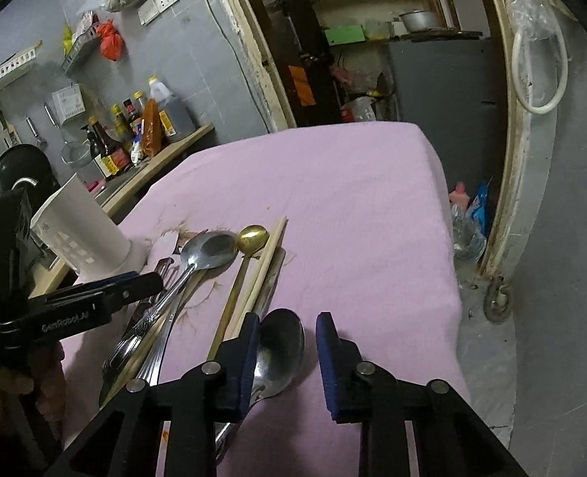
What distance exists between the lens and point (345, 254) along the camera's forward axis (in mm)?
176

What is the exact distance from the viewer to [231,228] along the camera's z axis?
242 mm

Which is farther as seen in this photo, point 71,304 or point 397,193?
point 397,193

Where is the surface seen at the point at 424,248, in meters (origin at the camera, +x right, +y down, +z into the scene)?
(0.092, 0.005, 0.159)

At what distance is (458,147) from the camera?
859 mm

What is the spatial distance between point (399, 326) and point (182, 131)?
2.681 ft

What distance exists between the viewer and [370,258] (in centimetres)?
16.6

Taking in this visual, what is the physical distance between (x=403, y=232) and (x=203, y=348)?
162 mm

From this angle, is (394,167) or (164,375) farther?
(394,167)

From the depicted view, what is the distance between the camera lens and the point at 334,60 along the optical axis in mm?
1371

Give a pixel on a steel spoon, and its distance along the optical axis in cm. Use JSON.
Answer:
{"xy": [281, 357], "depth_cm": 10.6}

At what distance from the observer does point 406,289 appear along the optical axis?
140 mm

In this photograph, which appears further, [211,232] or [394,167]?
[394,167]

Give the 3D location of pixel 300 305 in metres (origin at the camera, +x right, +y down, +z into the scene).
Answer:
(0.004, 0.042, 0.154)

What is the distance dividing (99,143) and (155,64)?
0.357 m

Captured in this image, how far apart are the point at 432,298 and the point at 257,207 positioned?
18.5 cm

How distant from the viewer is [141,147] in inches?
28.46

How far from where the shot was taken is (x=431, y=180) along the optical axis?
0.705 ft
